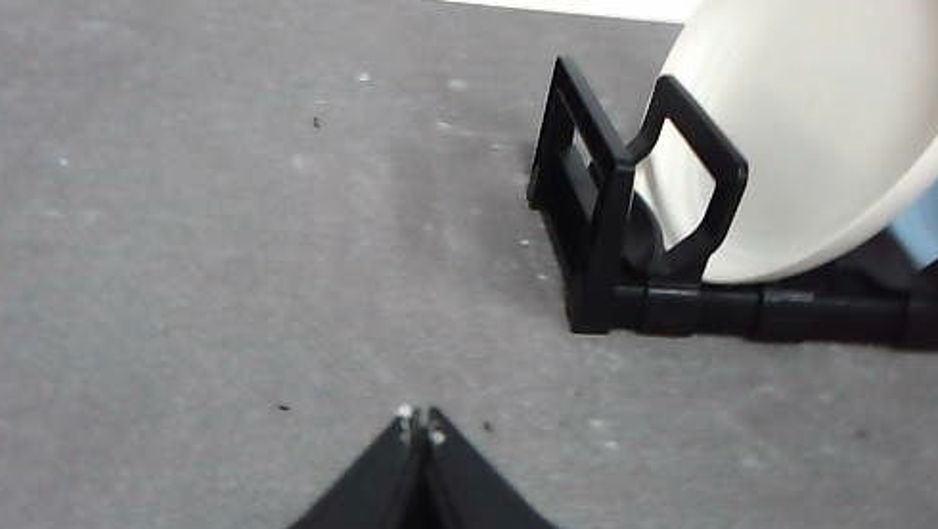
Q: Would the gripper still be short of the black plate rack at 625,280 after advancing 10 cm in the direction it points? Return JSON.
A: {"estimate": true}
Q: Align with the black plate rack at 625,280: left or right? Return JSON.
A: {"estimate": "right"}
